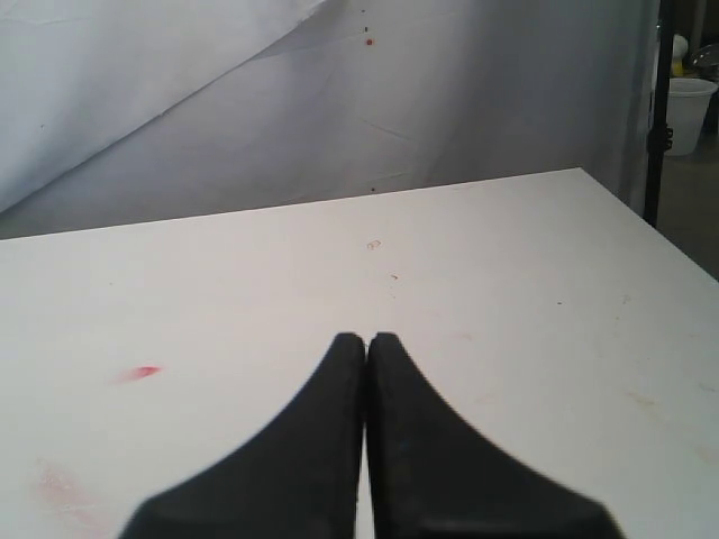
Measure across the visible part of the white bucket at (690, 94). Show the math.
Actual size ≈ 33.6 cm
Edge pixels: (687, 153), (694, 78)
Apparent size = √((694 - 687)² + (153 - 78)²) = 75 px
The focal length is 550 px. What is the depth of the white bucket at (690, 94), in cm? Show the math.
Depth = focal length × actual size / apparent size = 550 × 33.6 / 75 = 246.4 cm
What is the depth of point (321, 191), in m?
0.989
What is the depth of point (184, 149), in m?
0.937
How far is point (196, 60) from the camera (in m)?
0.870
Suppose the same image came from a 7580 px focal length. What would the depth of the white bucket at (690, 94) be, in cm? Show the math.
Depth = focal length × actual size / apparent size = 7580 × 33.6 / 75 = 3395.8 cm
